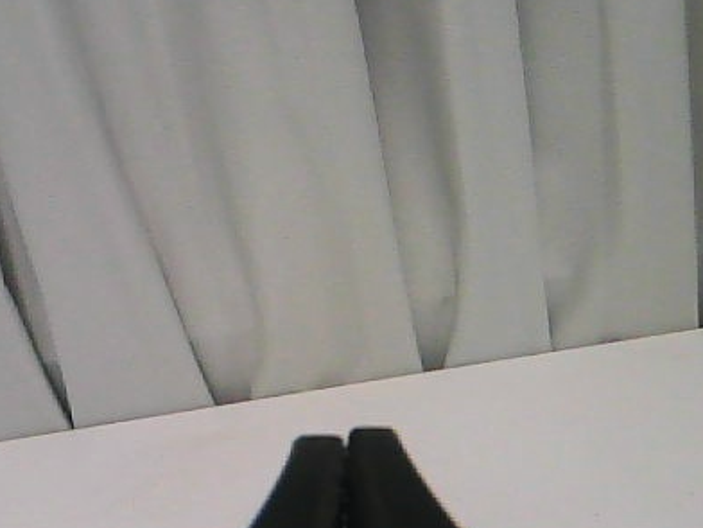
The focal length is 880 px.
What's the as-the-crow-flies distance from the surface at (287, 36) to the surface at (92, 426)? Answer in a sentence. -> A straight line from the surface at (287, 36) to the surface at (92, 426) would be 33.3 centimetres long.
What distance separates the surface at (343, 142) from the camera? Answer in a sentence. -> The surface at (343, 142) lies at roughly 60.4 centimetres from the camera.
Judging from the image, how far is the surface at (343, 142) from the surface at (138, 430)? Answer in a sentence. -> The Euclidean distance from the surface at (343, 142) to the surface at (138, 430) measures 27.1 centimetres.
Not the pixel distance, the real one: how far is the surface at (669, 354) from the surface at (327, 228)? Answer in a sentence. -> The direct distance between the surface at (669, 354) and the surface at (327, 228) works out to 28.1 centimetres.
